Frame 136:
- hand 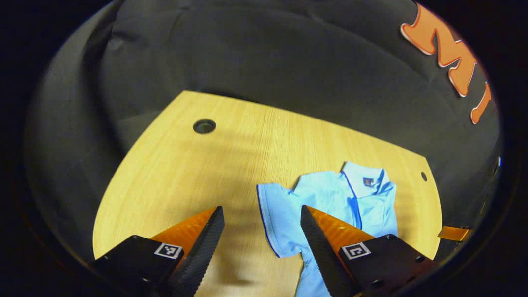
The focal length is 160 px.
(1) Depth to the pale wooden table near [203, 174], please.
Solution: The pale wooden table near [203, 174] sits about 29.5 cm away.
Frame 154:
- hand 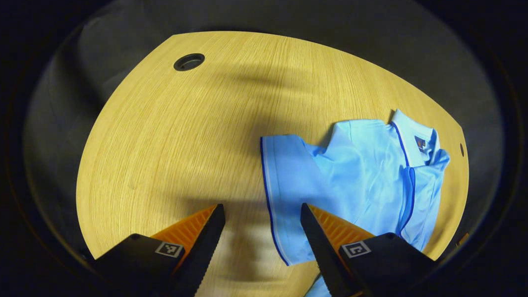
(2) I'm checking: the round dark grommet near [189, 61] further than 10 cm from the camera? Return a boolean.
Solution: True
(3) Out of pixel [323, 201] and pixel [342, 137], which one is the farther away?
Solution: Pixel [342, 137].
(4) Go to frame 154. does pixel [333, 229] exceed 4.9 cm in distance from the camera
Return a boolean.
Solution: True
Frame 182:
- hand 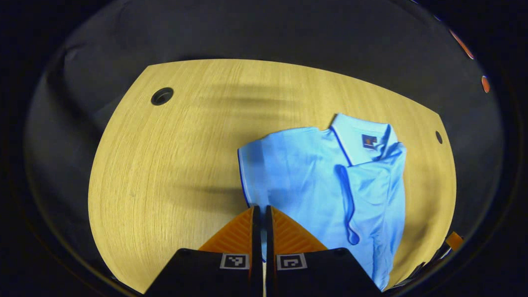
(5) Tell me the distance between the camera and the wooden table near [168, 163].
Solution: 24.0 cm.
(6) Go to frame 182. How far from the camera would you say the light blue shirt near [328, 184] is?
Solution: 23.5 cm from the camera.
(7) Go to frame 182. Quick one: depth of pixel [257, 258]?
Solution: The depth is 7.2 cm.
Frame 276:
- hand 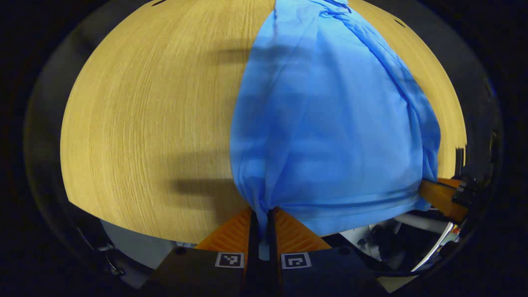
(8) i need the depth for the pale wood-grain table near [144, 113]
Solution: It's 14.4 cm away.
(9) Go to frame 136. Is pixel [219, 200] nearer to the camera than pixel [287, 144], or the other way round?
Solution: Pixel [219, 200] sits closer.
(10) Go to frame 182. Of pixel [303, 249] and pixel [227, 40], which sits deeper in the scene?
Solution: Pixel [227, 40] is more distant.
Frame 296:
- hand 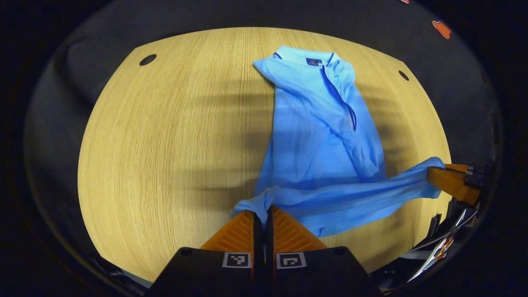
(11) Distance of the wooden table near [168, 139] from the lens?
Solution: 23.8 cm from the camera.
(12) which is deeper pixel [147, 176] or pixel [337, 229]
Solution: Pixel [147, 176] is farther.
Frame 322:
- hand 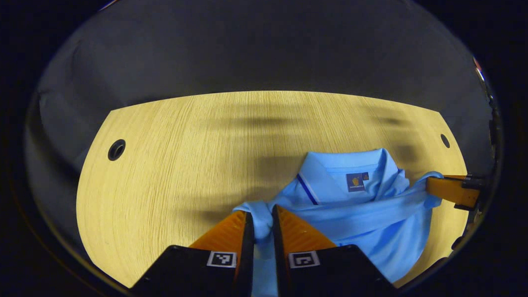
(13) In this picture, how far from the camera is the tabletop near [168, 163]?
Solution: Its depth is about 23.6 cm.
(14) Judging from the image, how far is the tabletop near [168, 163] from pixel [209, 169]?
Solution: Estimated: 7.7 cm.
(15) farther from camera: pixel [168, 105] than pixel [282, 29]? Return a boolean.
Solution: True
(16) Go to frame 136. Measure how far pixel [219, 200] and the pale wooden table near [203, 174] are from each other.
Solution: Somewhere around 6.7 cm.
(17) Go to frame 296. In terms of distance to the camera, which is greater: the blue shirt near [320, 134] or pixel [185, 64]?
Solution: Pixel [185, 64], I'd say.
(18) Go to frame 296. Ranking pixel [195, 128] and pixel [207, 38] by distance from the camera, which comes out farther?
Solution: That's pixel [207, 38].
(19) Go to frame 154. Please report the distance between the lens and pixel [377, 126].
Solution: Pixel [377, 126] sits about 19.4 cm away.
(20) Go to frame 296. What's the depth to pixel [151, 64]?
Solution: It's roughly 31.2 cm from the lens.
